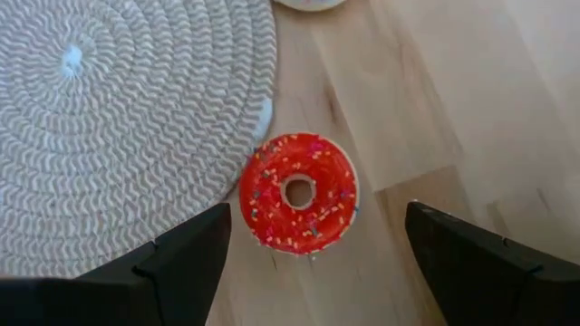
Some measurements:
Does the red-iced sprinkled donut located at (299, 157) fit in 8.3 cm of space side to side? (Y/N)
Y

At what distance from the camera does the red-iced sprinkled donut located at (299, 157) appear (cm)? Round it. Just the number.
12

